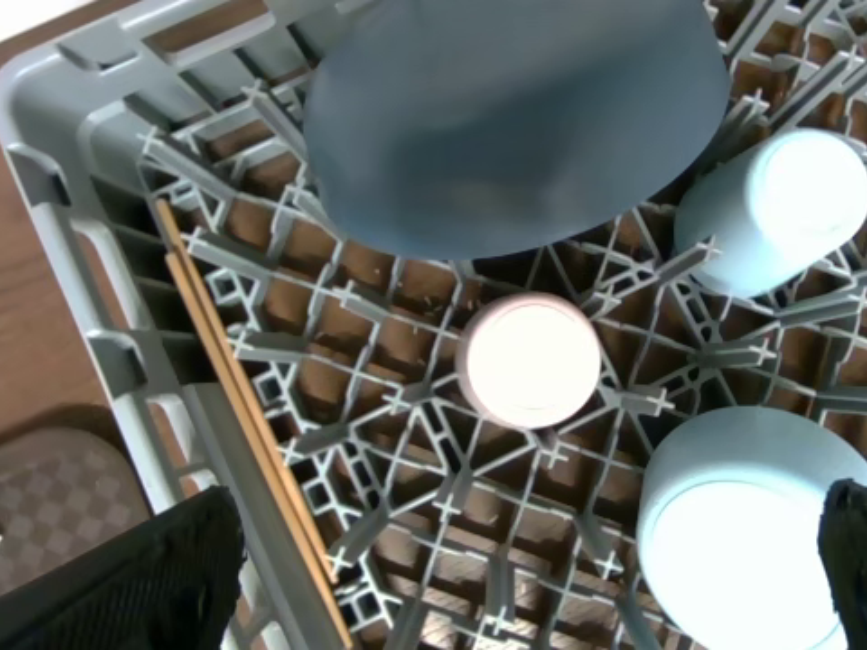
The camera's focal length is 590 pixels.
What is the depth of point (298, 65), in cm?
34.9
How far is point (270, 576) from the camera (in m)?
0.29
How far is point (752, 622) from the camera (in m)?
0.26
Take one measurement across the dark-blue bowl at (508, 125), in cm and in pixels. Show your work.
Real span ≈ 17.6 cm
Opposite edges: (302, 130), (716, 130)
Apparent span = 716 − 302 = 414 px
